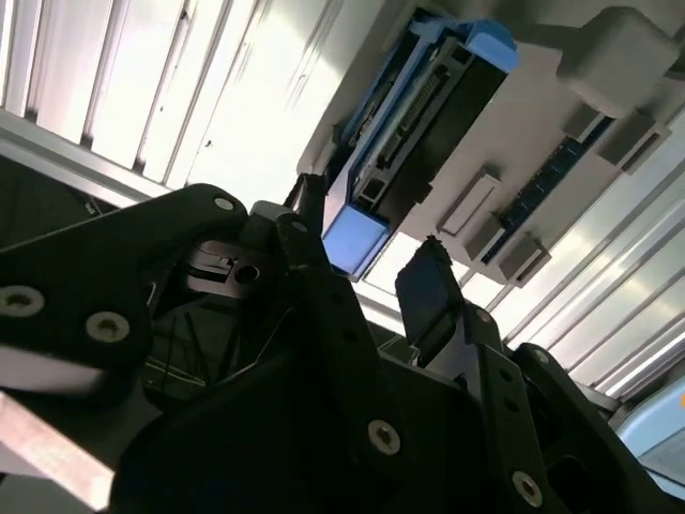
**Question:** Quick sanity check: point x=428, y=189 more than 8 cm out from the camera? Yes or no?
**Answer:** yes

